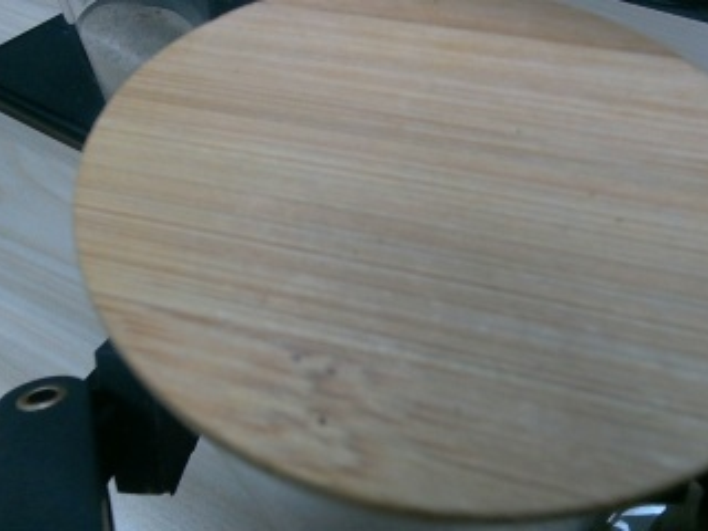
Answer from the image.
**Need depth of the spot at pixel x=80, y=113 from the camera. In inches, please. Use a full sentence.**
The depth of the spot at pixel x=80, y=113 is 8.6 inches.

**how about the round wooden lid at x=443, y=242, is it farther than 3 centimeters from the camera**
yes

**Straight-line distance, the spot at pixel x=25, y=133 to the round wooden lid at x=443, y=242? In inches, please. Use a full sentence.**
The direct distance between the spot at pixel x=25, y=133 and the round wooden lid at x=443, y=242 works out to 9.9 inches.

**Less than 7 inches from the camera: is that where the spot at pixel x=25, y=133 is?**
no

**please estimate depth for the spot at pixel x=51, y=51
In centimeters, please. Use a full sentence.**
The distance from the camera to the spot at pixel x=51, y=51 is 24.6 centimeters.

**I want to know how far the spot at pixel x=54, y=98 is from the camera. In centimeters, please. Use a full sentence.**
The z-distance from the camera to the spot at pixel x=54, y=98 is 22.4 centimeters.

